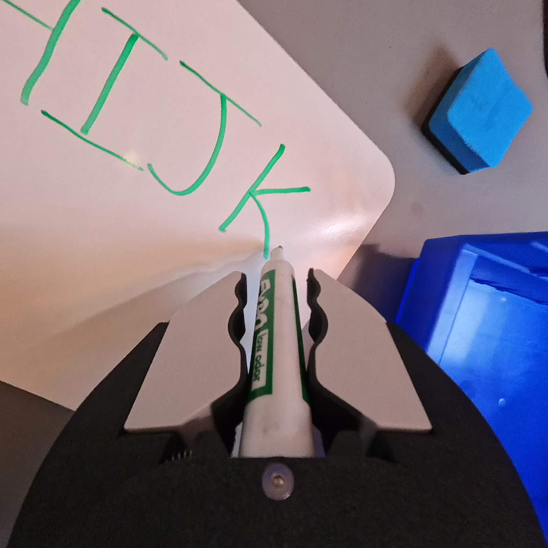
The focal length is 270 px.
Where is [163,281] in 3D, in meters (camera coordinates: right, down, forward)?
(-0.063, 0.005, 0.155)

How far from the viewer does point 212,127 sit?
0.153 metres

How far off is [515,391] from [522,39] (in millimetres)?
270

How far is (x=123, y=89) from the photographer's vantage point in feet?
0.466

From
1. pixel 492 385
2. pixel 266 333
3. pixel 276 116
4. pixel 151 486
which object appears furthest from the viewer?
pixel 492 385

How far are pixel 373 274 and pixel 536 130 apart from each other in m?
0.165

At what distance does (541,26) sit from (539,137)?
0.071 metres

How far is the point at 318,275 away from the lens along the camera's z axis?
12.1 centimetres

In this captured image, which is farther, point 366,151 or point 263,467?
point 366,151

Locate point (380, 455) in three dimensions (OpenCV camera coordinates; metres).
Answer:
(0.025, 0.042, 0.060)

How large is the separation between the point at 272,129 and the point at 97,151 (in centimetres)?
9.2

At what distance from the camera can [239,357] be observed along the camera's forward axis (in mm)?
78

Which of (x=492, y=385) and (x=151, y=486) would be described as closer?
(x=151, y=486)

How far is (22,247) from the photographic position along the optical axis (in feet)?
0.451

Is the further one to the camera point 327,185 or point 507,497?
point 327,185

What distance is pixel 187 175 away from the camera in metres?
0.152

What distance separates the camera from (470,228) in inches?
7.90

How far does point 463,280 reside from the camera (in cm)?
14.1

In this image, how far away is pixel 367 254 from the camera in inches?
7.22

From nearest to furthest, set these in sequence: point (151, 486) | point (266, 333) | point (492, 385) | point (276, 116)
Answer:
point (151, 486) < point (266, 333) < point (276, 116) < point (492, 385)

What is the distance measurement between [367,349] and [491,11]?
9.69 inches

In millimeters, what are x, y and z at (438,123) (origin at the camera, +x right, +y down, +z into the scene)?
(100, -91, 171)

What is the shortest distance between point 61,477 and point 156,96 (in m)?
0.162
